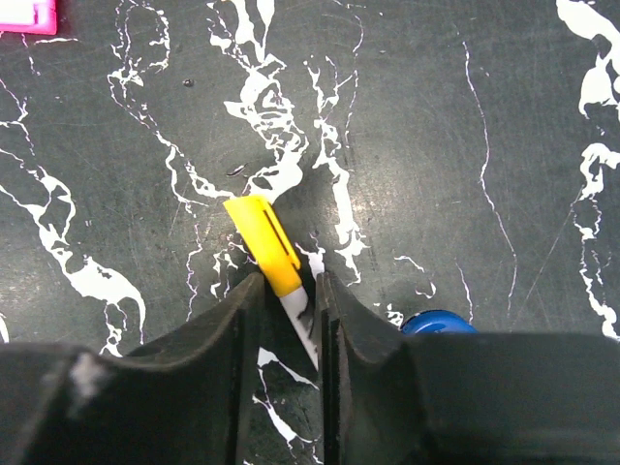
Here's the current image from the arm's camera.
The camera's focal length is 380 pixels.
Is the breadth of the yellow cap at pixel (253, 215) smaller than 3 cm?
yes

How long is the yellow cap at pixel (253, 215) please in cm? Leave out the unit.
4.1

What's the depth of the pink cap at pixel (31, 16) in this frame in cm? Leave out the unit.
13.6

